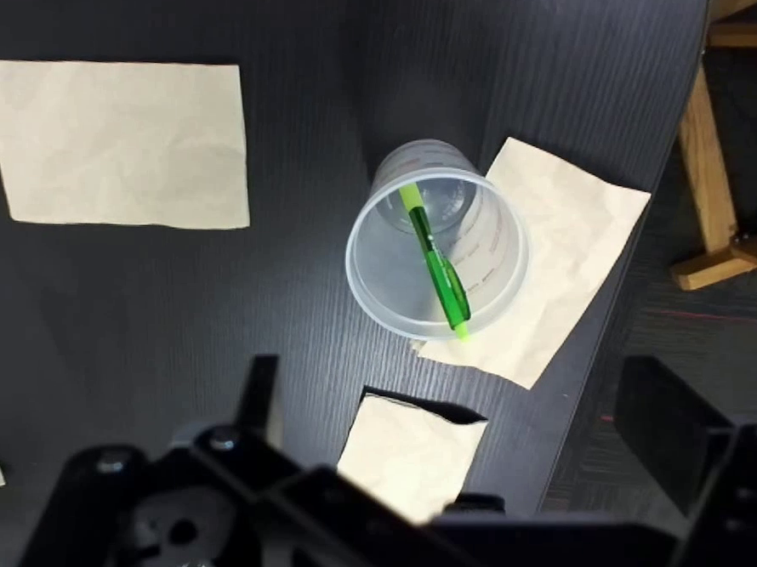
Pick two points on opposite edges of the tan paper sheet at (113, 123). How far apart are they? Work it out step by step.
Real size ≈ 10.5 cm
Edges: (110, 222), (115, 63)
Apparent size = √((115 - 110)² + (222 - 63)²) = 159 px
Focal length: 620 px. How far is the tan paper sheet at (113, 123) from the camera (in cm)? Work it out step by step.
Distance from the camera = focal length · real size / apparent size = 620 · 10.5 / 159 = 40.9 cm
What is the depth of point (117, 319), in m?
0.472
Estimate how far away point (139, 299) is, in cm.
46.2
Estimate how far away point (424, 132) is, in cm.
38.9
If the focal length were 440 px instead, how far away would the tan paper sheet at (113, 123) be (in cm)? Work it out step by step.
Distance from the camera = focal length · real size / apparent size = 440 · 10.5 / 159 = 29.1 cm
